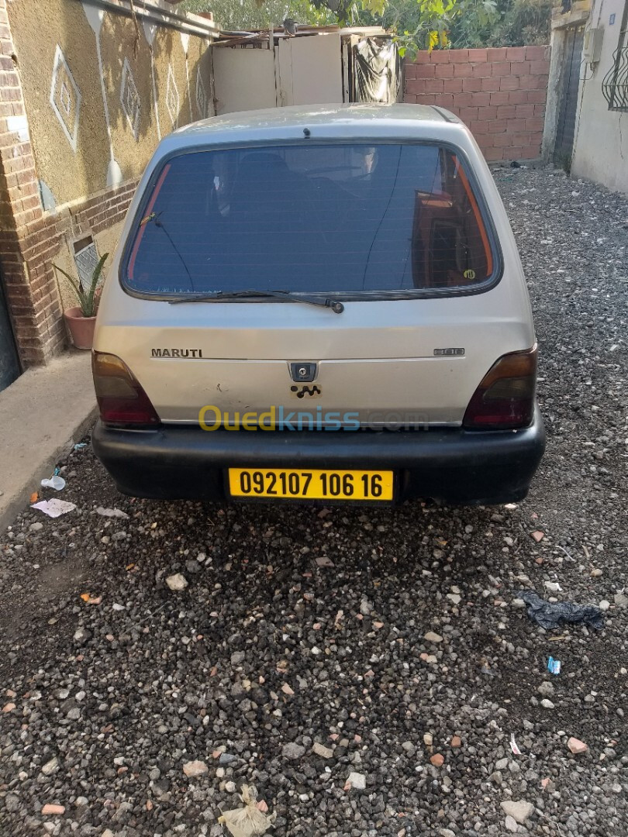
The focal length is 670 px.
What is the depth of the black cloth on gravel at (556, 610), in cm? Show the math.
Edge pixels: (517, 596), (603, 615)
Physical size ≈ 34.2 cm
Apparent size = sqrt((603 - 517)^2 + (615 - 596)^2) = 88 px
Distance = focal length * physical size / apparent size = 670 * 34.2 / 88 = 260.4 cm
